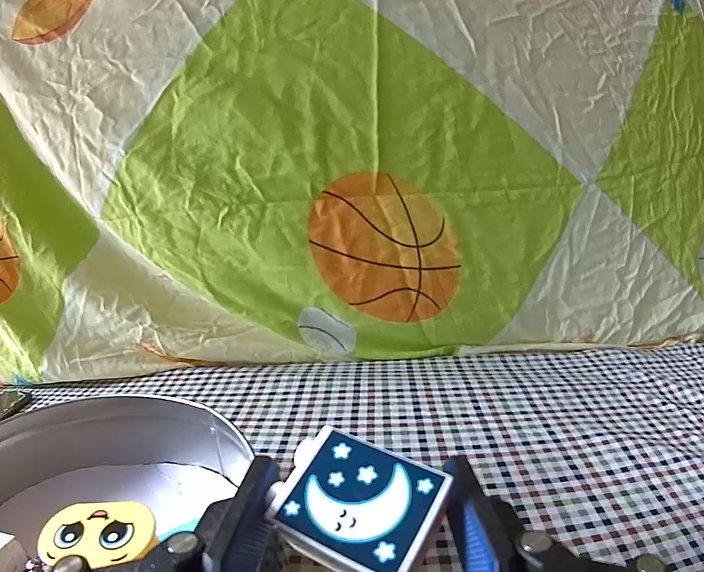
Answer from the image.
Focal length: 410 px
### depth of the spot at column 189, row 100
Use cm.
35.4 centimeters.

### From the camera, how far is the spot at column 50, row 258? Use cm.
38.7 centimeters.

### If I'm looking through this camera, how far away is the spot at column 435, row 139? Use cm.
38.1 centimeters.

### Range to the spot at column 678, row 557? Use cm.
13.5 centimeters.

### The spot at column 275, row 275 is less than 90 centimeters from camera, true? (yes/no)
Yes.

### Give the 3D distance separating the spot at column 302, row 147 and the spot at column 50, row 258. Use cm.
32.4 centimeters.

